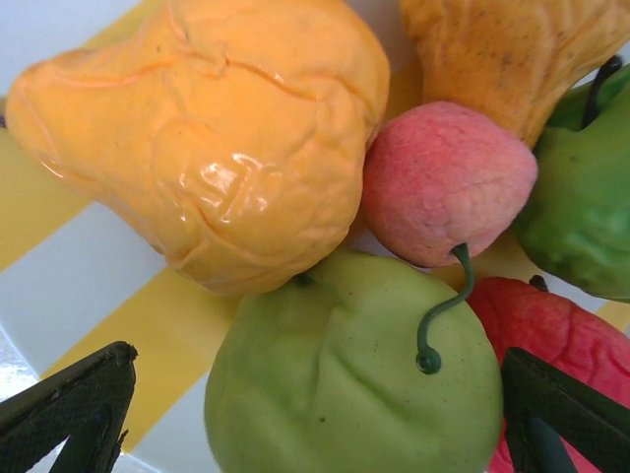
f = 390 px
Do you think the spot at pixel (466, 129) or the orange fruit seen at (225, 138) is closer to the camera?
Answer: orange fruit seen at (225, 138)
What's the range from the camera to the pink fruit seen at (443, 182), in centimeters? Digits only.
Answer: 8.9
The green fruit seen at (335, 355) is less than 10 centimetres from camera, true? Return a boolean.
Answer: true
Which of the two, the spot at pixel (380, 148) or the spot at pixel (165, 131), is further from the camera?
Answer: spot at pixel (380, 148)
